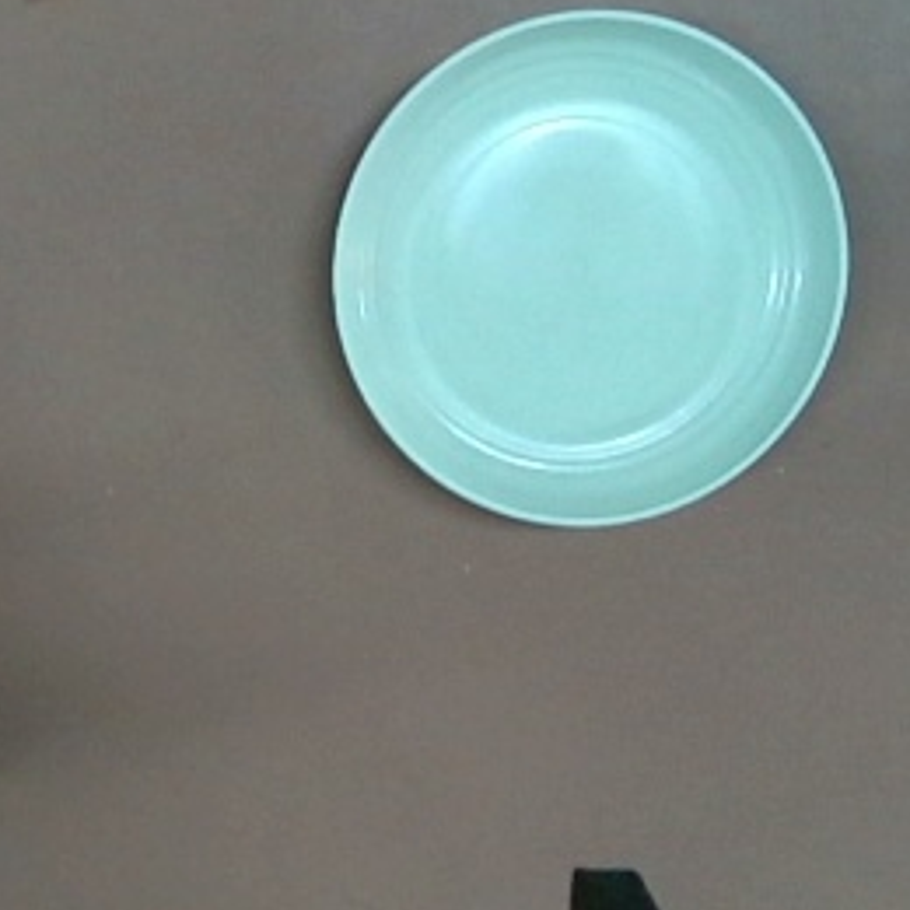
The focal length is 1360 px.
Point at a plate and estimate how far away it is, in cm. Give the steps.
Position in the image: (589, 264)
Edges: (334, 267), (845, 267)
Size in the image = 845 − 334 = 511 px
Actual size ≈ 20.0 cm
Distance = focal length × actual size / size in the image = 1360 × 20.0 / 511 = 53.2 cm
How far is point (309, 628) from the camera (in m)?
0.576
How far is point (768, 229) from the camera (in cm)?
53.6
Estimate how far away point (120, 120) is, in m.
0.542
